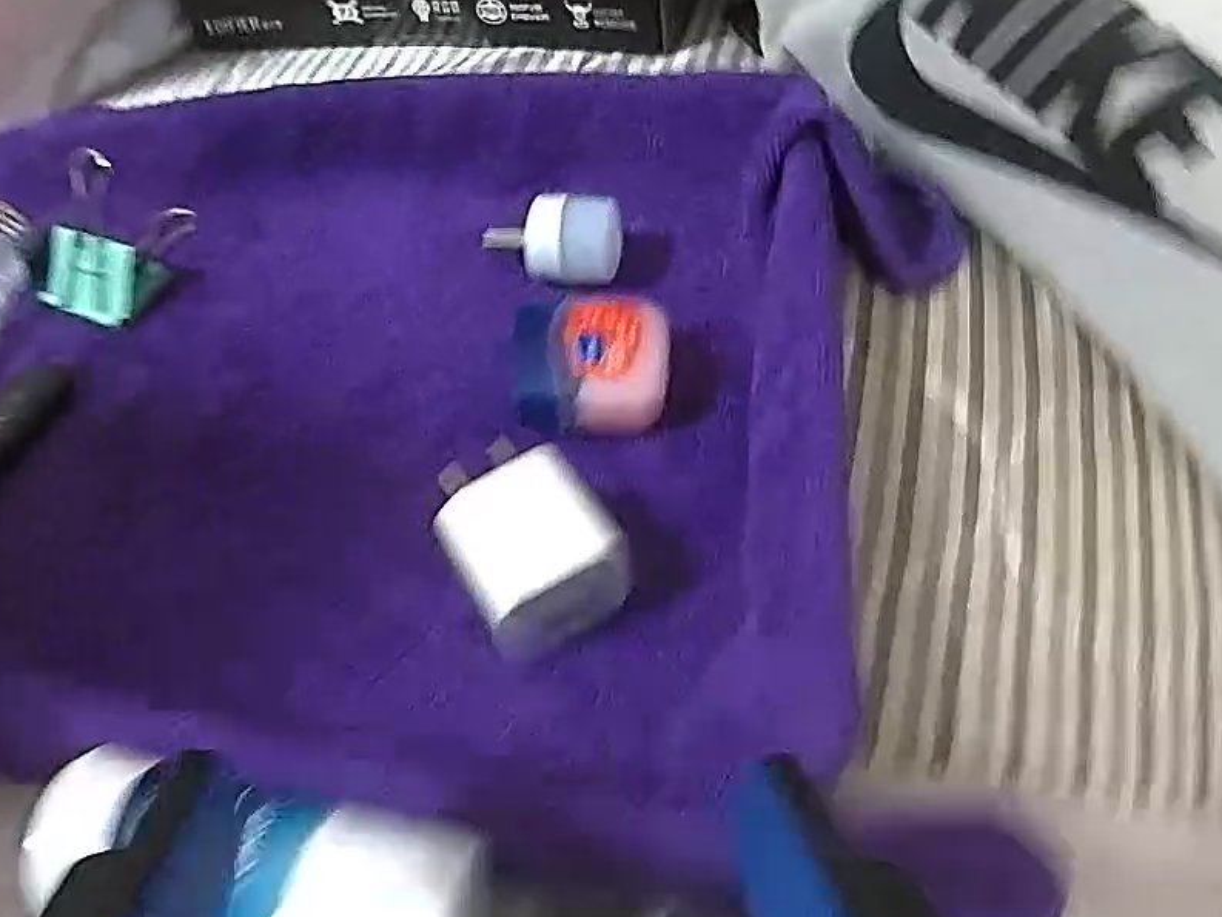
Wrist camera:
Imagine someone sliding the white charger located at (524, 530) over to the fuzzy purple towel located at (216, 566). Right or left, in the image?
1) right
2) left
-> 2
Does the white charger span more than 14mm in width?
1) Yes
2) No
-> 1
